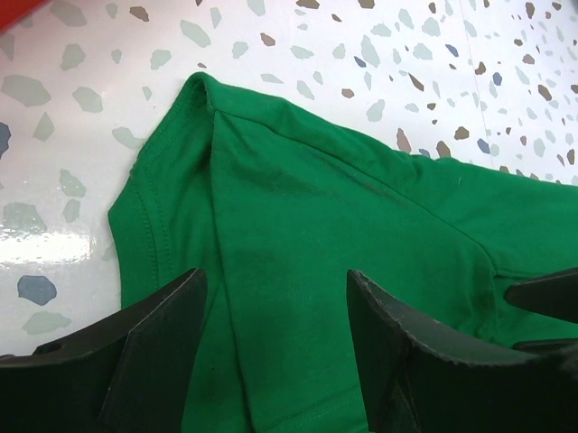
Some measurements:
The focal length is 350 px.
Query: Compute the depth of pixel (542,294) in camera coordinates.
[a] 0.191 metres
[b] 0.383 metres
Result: a
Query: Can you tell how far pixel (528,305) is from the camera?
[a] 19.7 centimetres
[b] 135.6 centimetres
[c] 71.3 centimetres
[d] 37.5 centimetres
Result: a
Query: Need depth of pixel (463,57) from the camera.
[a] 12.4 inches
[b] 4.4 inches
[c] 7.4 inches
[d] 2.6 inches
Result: a
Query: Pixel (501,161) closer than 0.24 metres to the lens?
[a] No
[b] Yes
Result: a
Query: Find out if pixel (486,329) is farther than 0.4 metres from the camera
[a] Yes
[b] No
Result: b
